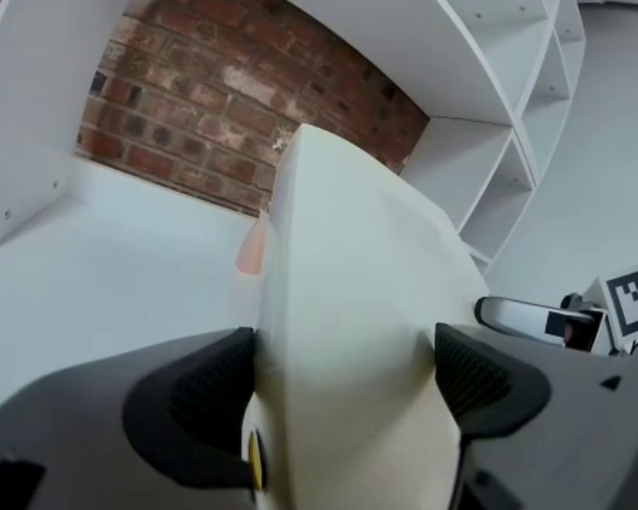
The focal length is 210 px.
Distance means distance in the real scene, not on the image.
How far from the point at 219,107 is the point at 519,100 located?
60.5 cm

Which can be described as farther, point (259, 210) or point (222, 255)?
point (259, 210)

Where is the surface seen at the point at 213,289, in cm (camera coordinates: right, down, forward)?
(-17.6, 6.0, 35.1)

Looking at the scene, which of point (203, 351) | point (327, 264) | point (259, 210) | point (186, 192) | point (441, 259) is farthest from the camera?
point (259, 210)

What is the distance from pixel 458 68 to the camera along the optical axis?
0.218 meters

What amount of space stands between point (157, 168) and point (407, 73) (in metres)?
0.571

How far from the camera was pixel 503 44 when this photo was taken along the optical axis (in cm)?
23.6

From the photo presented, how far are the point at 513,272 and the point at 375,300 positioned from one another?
92.4 centimetres

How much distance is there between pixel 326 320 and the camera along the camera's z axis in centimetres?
9.0

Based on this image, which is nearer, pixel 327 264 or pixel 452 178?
pixel 327 264

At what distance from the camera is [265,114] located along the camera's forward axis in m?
0.407

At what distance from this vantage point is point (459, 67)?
0.698 ft

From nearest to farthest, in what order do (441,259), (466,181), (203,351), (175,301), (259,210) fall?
(203,351) → (441,259) → (175,301) → (466,181) → (259,210)

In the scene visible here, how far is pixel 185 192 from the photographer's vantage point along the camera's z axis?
17.64 inches

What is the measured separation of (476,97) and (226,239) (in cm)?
56.8

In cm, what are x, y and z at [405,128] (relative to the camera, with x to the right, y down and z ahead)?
(24.8, -36.4, 52.1)

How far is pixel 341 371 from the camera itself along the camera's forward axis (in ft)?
0.272

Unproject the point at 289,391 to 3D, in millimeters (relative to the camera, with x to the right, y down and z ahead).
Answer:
(-11, 47, 71)

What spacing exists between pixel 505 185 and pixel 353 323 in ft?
2.259

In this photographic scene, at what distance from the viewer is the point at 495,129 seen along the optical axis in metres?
0.292

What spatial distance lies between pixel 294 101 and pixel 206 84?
194 millimetres

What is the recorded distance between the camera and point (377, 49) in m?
0.281
